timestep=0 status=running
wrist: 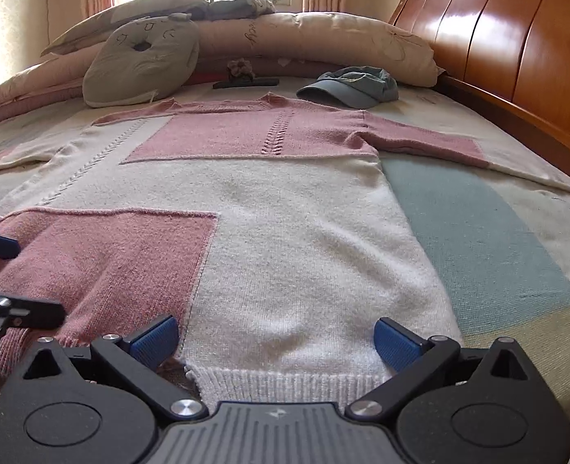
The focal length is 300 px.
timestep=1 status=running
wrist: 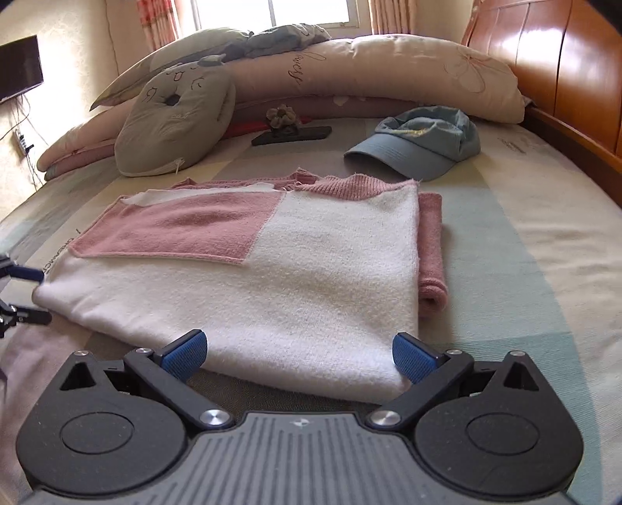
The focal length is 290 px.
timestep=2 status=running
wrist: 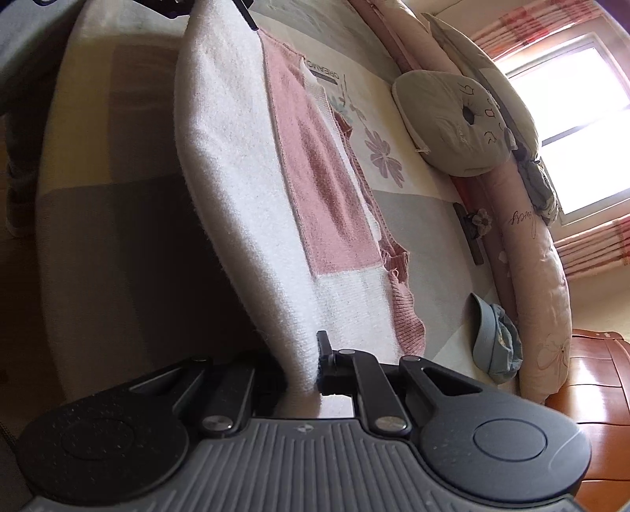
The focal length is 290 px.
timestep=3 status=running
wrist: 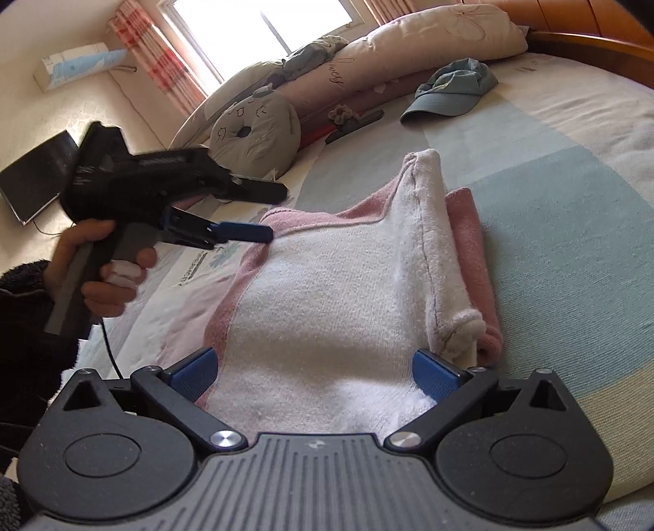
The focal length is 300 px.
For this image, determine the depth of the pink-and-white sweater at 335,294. Approx. 0.206 m
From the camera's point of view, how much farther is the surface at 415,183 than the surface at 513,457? Approx. 0.160 m
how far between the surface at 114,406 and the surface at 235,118 Approx. 0.918 m
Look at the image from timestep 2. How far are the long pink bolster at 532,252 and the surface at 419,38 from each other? Approx. 0.805 m
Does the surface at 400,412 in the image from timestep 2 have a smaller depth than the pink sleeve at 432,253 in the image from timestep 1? Yes
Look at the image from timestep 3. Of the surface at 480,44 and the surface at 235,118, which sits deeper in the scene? The surface at 235,118
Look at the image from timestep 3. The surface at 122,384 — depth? Approx. 0.080 m
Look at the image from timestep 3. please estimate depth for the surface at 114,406 Approx. 0.063 m
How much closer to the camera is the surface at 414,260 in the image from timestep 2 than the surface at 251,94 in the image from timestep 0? 0.202 m
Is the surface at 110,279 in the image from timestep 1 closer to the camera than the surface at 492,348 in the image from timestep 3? No
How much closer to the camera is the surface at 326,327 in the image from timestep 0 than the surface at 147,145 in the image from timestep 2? 0.032 m
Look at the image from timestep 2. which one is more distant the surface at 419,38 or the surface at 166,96 The surface at 419,38
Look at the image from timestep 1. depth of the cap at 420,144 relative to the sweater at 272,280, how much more Approx. 0.151 m
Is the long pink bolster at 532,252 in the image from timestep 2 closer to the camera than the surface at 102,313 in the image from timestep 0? No
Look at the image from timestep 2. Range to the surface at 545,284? Approx. 0.630 m
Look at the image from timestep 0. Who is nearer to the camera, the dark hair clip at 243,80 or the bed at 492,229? The bed
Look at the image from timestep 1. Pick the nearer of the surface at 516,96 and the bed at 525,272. The bed at 525,272
